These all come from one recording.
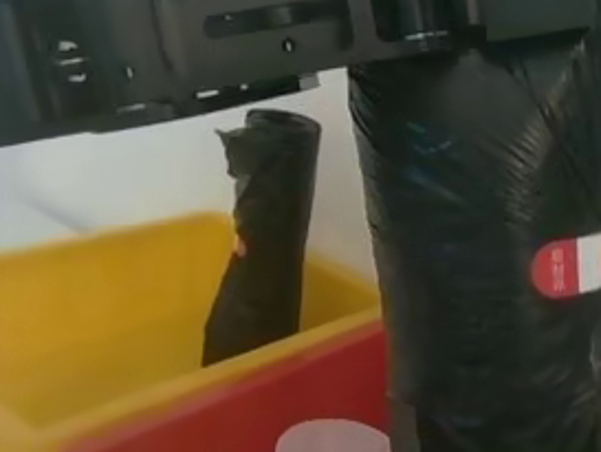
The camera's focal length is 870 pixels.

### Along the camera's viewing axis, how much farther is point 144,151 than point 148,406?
30.0cm

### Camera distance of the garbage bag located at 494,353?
15.2cm

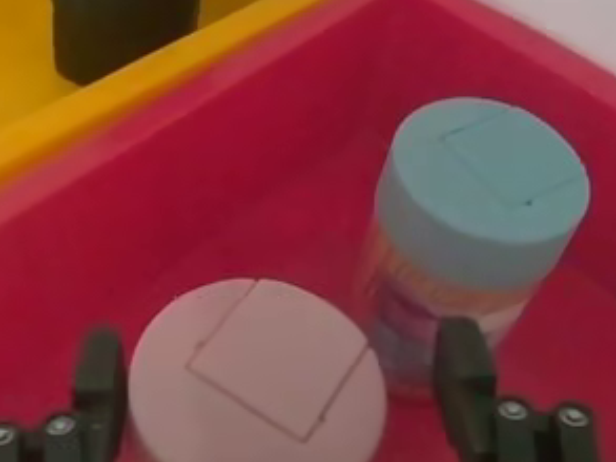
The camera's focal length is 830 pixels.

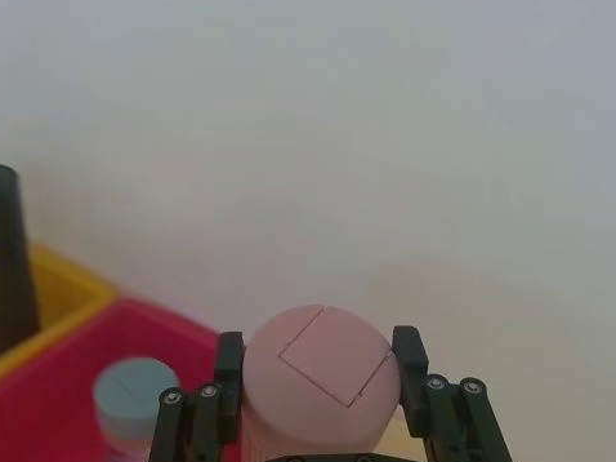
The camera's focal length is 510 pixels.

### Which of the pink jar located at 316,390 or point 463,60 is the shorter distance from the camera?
The pink jar located at 316,390

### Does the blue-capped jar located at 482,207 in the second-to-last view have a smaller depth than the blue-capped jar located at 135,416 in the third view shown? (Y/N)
Y

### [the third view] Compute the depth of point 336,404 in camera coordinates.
15.1cm

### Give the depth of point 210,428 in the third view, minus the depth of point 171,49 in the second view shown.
-9.9cm

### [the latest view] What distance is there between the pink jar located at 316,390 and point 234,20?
21.2cm

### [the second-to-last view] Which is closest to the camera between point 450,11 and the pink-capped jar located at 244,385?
The pink-capped jar located at 244,385

